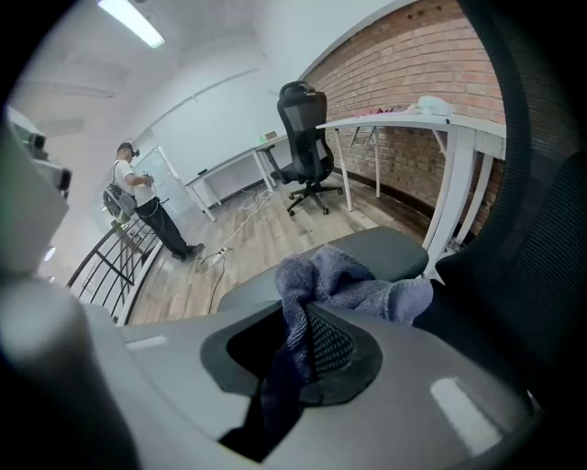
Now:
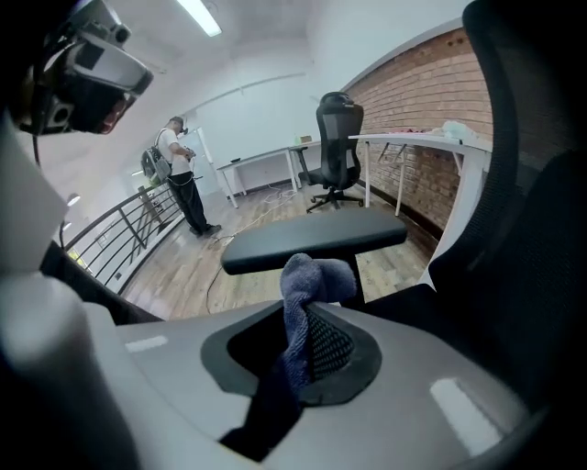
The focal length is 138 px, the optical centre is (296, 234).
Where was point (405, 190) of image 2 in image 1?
[383, 170]
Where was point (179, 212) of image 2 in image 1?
[157, 239]
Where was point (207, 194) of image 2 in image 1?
[181, 212]
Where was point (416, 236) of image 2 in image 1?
[401, 214]
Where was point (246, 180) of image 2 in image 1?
[218, 189]
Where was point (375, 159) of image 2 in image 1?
[347, 144]
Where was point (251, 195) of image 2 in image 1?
[227, 203]
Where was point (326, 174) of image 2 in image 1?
[299, 169]
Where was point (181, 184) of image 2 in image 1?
[148, 215]
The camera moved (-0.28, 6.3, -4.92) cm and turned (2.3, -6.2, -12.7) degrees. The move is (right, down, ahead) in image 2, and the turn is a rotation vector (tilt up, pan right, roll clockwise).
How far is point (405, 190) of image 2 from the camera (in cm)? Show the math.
Same point in image 1: (383, 170)
Lens distortion: too large to triangulate
Estimated depth ~ 107.8 cm
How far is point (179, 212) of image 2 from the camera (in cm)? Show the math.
Same point in image 1: (157, 239)
Lens distortion: too large to triangulate
Estimated depth ~ 283.3 cm
